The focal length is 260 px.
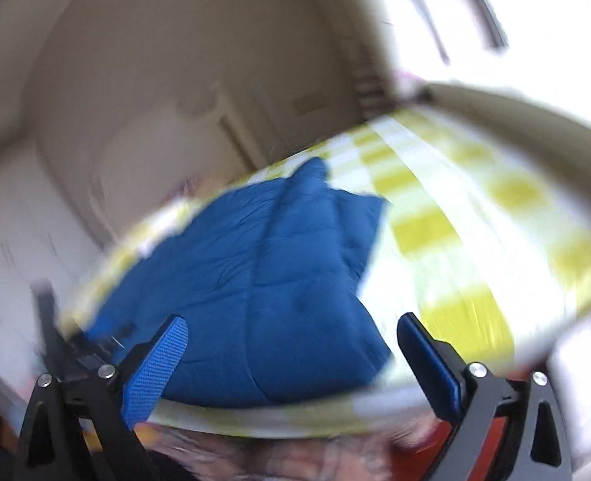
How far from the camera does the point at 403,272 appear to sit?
185mm

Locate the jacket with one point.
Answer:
(259, 287)

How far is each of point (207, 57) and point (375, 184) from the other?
130.1cm

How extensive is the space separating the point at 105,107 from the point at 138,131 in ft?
1.19

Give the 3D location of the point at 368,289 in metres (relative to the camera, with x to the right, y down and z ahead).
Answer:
(0.057, 0.038, 0.193)

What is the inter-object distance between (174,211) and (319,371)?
789 mm

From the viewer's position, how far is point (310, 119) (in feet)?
4.02

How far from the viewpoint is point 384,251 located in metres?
0.21

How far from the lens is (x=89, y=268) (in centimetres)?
185.7

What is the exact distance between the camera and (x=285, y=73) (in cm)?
109.7

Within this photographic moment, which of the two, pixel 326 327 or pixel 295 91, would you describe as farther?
pixel 295 91

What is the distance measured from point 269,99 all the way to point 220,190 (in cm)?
54.1

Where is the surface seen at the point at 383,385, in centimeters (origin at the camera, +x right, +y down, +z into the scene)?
(5.3, 8.8, 13.4)

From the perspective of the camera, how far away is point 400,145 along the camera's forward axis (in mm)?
362

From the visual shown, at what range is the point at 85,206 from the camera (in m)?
1.69

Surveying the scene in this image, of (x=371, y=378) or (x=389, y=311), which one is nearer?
(x=371, y=378)

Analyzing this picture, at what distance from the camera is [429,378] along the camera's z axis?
7.4 centimetres

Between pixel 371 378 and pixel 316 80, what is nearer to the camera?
pixel 371 378
